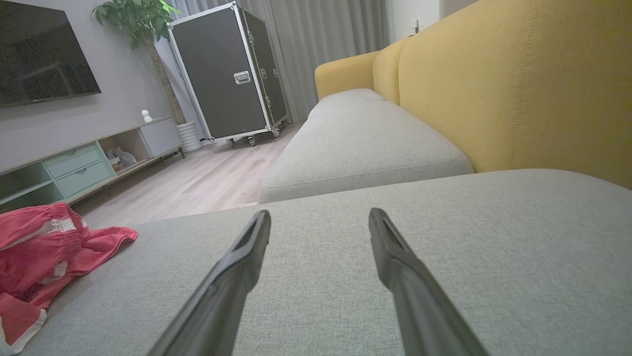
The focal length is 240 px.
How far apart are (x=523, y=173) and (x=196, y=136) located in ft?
11.196

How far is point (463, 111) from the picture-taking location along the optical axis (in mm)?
639

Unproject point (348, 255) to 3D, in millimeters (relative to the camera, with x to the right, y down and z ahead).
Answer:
(38, 67, 284)

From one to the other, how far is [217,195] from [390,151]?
1282mm

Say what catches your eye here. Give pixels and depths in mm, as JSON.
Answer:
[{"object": "low cabinet", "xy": [74, 163], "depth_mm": 1728}, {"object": "black wheeled case", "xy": [232, 79], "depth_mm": 2384}]

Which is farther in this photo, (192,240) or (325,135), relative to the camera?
(325,135)

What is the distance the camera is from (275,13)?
3027 mm

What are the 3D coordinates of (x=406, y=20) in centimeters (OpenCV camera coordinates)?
(79.5, -157.1, 211.4)

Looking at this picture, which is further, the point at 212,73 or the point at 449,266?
the point at 212,73

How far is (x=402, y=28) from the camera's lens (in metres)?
2.286

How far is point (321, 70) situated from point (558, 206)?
264.1cm

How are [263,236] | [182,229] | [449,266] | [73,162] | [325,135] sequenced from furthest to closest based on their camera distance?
[73,162]
[325,135]
[182,229]
[449,266]
[263,236]

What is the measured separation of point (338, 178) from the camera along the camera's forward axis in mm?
604

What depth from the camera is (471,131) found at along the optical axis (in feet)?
1.985

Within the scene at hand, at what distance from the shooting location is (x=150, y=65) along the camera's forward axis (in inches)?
115.82

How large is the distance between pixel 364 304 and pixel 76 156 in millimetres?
2408

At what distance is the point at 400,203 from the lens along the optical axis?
0.376m

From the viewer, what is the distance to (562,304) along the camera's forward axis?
0.624 ft
